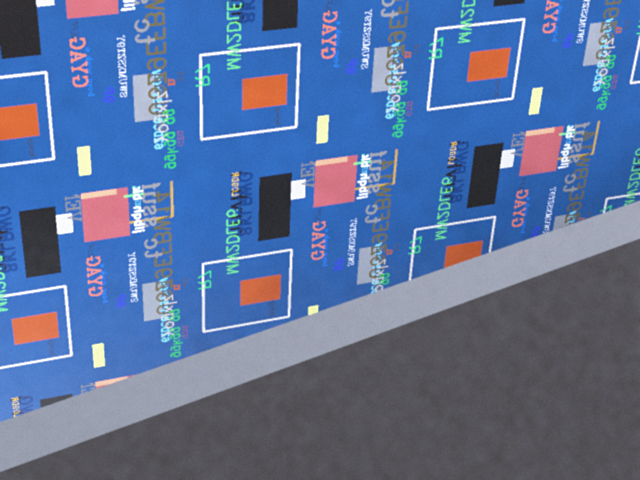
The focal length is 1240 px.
> Find the distance between pixel (3, 253) and the camera. In millimeters, please. Tell me briefly.
Along the camera's viewing axis, pixel (3, 253) is 600 mm out.
> please estimate depth for pixel (418, 319)
In millimeters, please. Tell me briefly.
Along the camera's viewing axis, pixel (418, 319) is 427 mm out.
> What's the camera's distance to pixel (175, 132), in millimeters? Tell me briefly.
In this image, the depth of pixel (175, 132) is roughly 594 mm.
> What's the distance to pixel (140, 351) from the camera position, in millimeters? Tell me briefly.
The camera sees pixel (140, 351) at a depth of 662 mm.
> please estimate depth for pixel (376, 285)
In millimeters, please. Tell me briefly.
From where the picture was taken, pixel (376, 285) is about 691 mm away.
> How far away from the viewer does pixel (161, 146) sit, in millimeters? Tell me briefly.
Seen from the camera, pixel (161, 146) lies at a depth of 596 mm.
> how far away is pixel (496, 119) from the camera in this shot
In millimeters, please. Tell me briefly.
The z-distance from the camera to pixel (496, 119) is 654 mm.
> Tell me how far it is between pixel (3, 253) and pixel (175, 132). In millimeters, please. Tell me briefly.
Measured in 3D, the distance from pixel (3, 253) to pixel (175, 132) is 102 mm.
